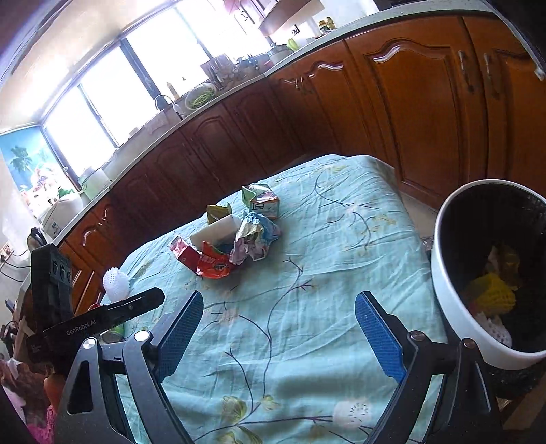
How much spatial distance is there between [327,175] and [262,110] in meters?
1.262

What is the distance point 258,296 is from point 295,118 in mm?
1384

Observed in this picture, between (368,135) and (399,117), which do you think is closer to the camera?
(399,117)

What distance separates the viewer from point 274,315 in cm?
21.0

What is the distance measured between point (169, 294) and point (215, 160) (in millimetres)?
1278

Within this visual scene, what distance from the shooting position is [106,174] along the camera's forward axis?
149.7 cm

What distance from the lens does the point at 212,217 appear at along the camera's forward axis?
345 mm

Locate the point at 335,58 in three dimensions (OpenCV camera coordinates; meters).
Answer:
(0.224, -0.682, 0.581)

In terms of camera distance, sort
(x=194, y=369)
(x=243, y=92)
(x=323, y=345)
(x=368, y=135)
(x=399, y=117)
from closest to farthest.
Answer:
1. (x=323, y=345)
2. (x=194, y=369)
3. (x=399, y=117)
4. (x=368, y=135)
5. (x=243, y=92)

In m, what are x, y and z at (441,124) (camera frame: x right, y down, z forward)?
(0.476, -0.318, 0.406)

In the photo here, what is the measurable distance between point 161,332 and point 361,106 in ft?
2.992

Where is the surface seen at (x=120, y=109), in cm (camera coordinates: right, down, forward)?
(-162.1, -129.1, 140.9)

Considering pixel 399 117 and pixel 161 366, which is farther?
pixel 399 117

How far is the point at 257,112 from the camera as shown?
4.317 feet

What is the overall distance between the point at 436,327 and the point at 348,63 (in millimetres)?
831

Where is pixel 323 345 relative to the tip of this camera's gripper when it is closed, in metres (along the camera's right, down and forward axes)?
(0.039, 0.060, 0.032)

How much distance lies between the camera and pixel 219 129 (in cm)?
130.4

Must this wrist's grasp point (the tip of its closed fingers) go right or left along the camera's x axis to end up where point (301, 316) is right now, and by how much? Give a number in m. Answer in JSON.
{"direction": "right", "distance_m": 0.023}

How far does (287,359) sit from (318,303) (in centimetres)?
6.2

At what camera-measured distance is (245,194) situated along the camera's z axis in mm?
367

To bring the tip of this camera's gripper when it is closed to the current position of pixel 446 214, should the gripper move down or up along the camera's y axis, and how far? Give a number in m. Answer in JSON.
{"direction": "up", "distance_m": 0.056}

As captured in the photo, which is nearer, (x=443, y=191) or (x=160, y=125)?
(x=443, y=191)

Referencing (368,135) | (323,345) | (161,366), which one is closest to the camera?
(161,366)

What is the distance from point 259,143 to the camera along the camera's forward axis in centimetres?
144.1

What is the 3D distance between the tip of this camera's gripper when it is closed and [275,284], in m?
0.112

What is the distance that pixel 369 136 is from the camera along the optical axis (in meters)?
0.783

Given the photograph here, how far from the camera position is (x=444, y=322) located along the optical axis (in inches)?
4.63
